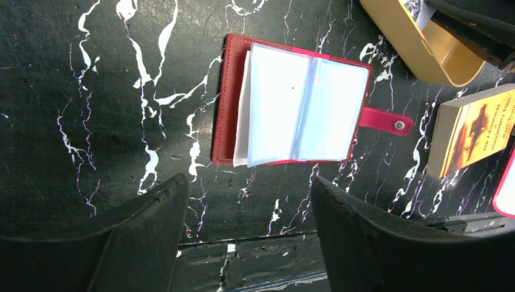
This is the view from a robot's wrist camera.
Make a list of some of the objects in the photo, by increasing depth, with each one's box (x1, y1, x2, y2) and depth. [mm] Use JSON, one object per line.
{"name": "red leather card holder", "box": [211, 34, 413, 165], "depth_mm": 198}
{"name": "yellow plastic container", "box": [360, 0, 485, 87], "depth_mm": 239}
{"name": "yellow paperback book", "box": [427, 84, 515, 178], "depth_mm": 359}

